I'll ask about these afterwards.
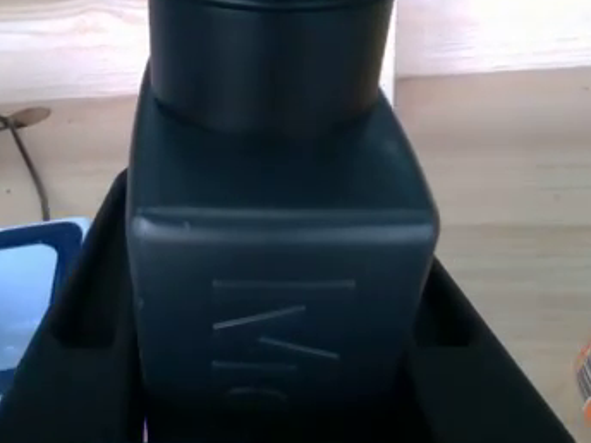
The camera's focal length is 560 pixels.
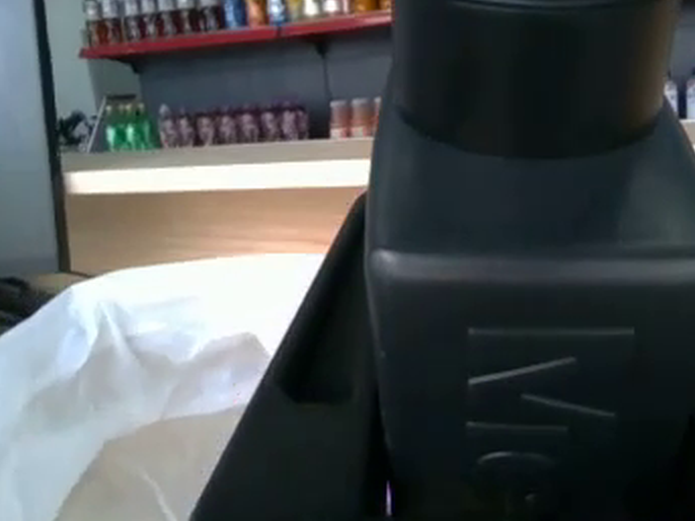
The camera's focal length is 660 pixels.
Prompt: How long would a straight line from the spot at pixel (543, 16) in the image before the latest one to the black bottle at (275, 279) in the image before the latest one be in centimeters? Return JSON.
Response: {"result_cm": 47.4}

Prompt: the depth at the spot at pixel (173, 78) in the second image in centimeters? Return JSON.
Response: {"result_cm": 208.5}

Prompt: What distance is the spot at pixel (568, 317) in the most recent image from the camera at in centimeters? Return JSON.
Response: {"result_cm": 6.0}

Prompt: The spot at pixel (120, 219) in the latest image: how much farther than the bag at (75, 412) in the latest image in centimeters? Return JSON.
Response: {"result_cm": 28.9}

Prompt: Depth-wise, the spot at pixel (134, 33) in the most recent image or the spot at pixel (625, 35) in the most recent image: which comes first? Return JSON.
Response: {"result": "spot at pixel (625, 35) in the most recent image"}

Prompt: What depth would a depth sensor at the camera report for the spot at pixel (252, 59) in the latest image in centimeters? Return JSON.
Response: {"result_cm": 197.0}

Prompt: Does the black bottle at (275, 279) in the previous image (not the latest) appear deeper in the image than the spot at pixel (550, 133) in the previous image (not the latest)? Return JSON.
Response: {"result": false}

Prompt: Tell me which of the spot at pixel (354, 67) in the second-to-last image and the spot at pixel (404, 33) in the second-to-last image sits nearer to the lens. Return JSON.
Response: {"result": "spot at pixel (354, 67) in the second-to-last image"}

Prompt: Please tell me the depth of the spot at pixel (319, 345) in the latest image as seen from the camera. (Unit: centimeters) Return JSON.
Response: {"result_cm": 9.0}

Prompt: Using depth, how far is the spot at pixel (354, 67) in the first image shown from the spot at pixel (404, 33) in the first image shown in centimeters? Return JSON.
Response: {"result_cm": 45.5}

